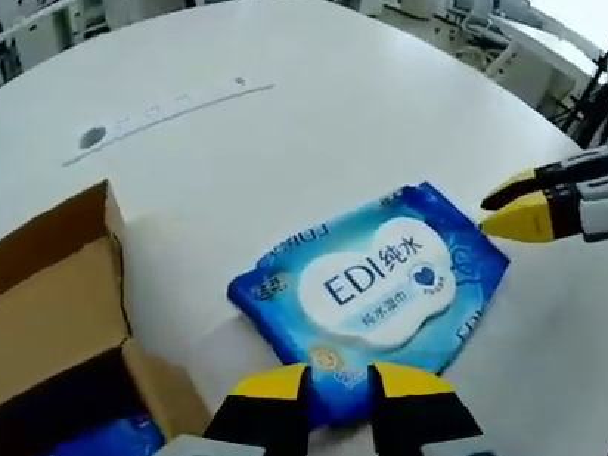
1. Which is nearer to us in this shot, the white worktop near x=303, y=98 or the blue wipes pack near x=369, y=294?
The blue wipes pack.
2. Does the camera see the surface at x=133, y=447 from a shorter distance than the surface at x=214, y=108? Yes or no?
Yes.
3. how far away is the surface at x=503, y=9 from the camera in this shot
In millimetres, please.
2516 millimetres.
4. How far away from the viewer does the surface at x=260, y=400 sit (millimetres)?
76 millimetres.
